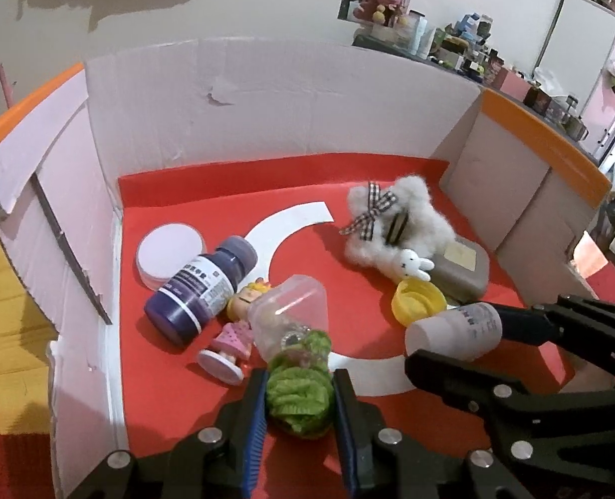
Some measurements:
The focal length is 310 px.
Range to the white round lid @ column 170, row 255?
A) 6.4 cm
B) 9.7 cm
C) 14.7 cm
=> C
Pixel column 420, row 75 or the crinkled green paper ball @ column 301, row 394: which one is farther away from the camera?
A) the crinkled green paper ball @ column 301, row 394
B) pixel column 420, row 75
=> B
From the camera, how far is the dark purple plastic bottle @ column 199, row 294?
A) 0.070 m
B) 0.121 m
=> B
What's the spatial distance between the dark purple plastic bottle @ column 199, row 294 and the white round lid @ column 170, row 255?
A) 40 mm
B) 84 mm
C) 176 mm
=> A
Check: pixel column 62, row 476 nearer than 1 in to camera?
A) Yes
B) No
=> B
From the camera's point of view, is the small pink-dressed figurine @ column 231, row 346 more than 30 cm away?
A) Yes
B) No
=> B
